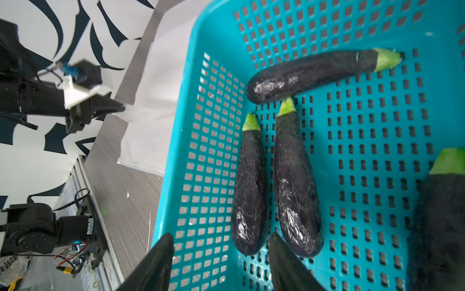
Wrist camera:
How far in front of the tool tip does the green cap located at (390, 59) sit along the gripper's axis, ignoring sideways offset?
Approx. 11.6 centimetres.
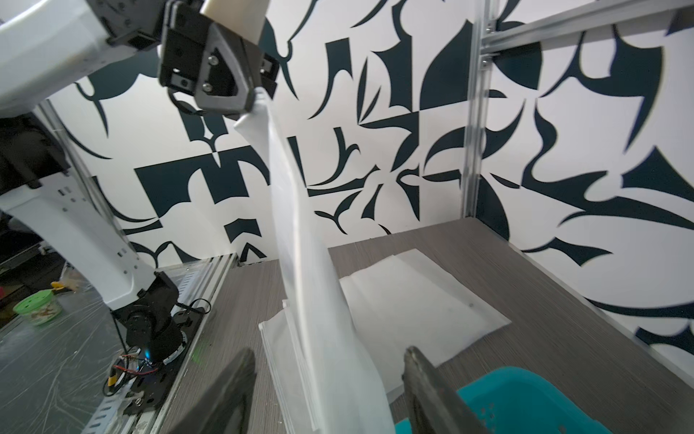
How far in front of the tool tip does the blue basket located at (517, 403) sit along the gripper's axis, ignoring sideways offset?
Approx. 8.1 centimetres.
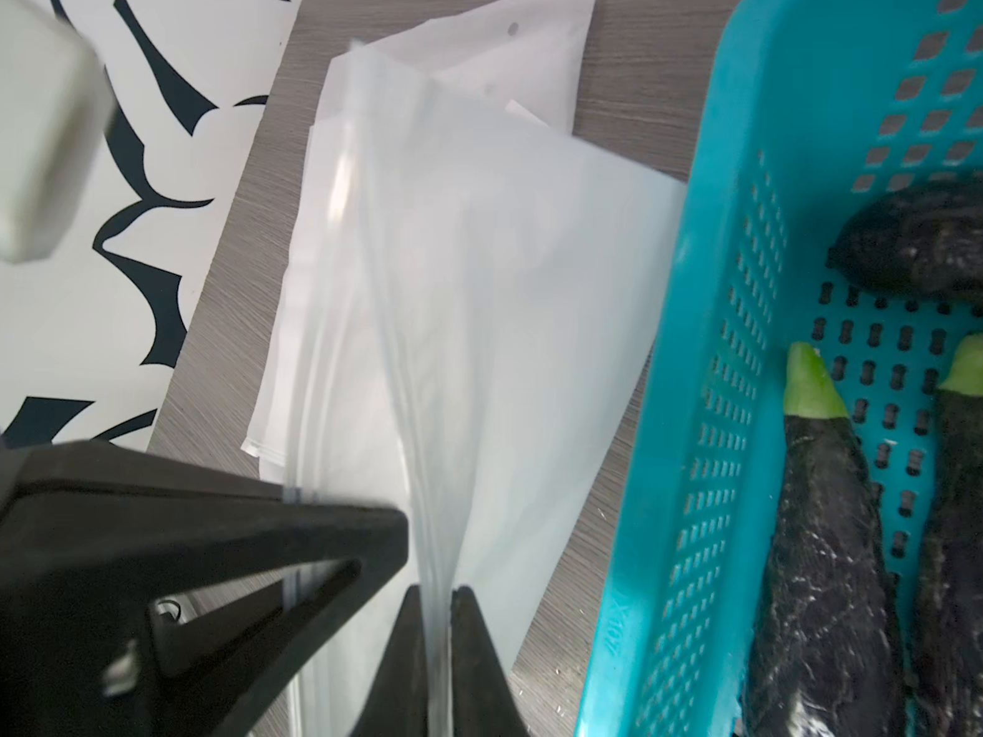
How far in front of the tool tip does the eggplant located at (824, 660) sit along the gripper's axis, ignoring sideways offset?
Approx. 2.4 centimetres.
